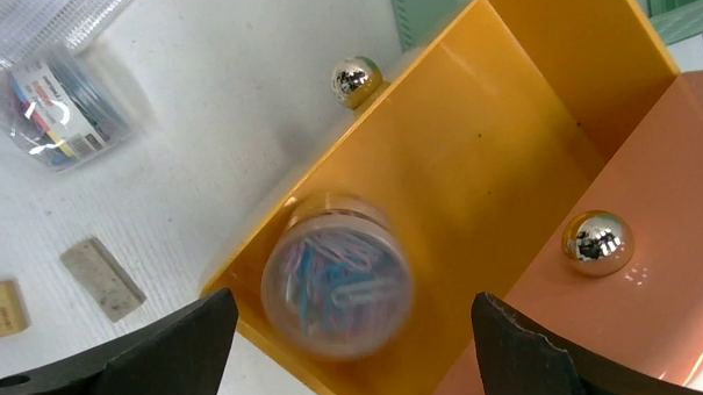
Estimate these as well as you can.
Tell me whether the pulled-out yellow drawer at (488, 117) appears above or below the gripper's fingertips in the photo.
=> In the photo, the pulled-out yellow drawer at (488, 117) is above the gripper's fingertips.
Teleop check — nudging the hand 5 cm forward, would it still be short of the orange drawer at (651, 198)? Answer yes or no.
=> No.
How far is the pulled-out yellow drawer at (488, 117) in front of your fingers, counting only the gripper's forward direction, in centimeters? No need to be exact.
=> The pulled-out yellow drawer at (488, 117) is 14 cm ahead.
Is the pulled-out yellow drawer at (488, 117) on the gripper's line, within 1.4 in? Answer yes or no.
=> No.
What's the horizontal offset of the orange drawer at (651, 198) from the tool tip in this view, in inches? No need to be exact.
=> 4 in to the right, approximately.
